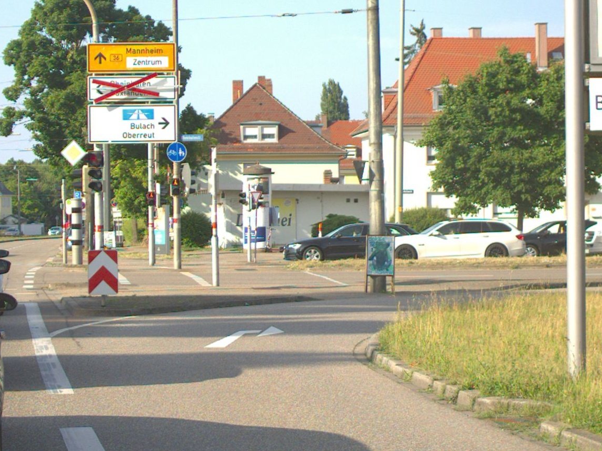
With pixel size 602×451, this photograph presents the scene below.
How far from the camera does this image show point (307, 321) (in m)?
28.9

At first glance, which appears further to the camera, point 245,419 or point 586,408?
point 245,419

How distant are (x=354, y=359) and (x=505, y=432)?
7243mm

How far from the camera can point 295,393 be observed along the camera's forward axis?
1663 centimetres

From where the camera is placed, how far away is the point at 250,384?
17554 millimetres

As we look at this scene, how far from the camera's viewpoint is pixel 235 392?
16.6 m

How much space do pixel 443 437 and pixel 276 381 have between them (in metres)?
4.53

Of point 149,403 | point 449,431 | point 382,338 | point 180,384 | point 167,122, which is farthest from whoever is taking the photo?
point 167,122

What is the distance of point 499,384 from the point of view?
15.8m

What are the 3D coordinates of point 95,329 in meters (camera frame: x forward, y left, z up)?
(25.97, 2.99, -1.50)

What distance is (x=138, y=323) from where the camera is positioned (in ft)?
90.8

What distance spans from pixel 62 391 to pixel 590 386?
486 cm

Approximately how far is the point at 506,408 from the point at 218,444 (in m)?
3.44

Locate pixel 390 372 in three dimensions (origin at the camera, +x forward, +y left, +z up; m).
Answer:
(19.10, -0.96, -1.56)

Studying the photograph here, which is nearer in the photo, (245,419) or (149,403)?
(245,419)

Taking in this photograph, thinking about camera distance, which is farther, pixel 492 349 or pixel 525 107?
pixel 525 107

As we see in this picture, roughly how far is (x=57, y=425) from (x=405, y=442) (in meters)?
2.70

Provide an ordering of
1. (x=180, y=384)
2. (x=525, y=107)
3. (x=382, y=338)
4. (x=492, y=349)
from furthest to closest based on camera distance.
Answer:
(x=525, y=107) → (x=382, y=338) → (x=492, y=349) → (x=180, y=384)

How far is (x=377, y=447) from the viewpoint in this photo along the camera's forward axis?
500 inches

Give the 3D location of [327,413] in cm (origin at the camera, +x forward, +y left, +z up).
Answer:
(1503, -22, -156)

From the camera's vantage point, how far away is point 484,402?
15387mm

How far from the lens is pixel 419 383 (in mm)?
17837

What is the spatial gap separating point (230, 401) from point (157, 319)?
12.9 meters
